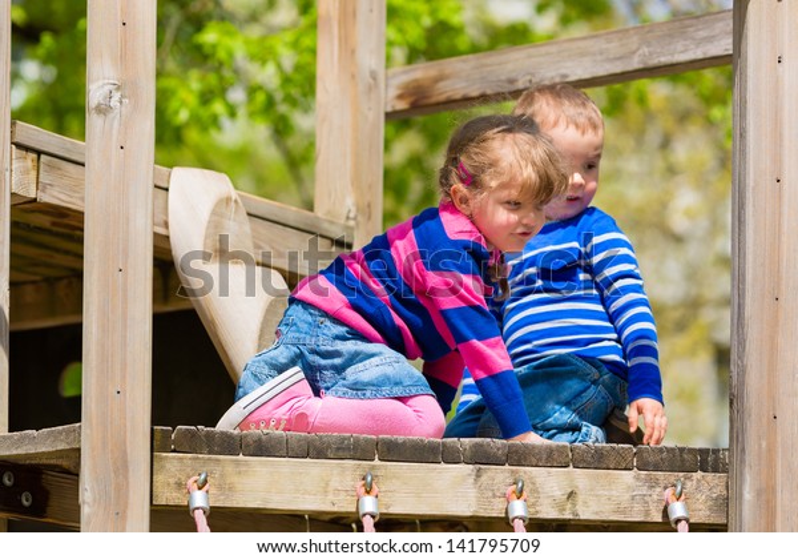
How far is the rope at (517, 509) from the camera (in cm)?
740.6
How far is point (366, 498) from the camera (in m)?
7.184
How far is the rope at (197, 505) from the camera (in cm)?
691.4
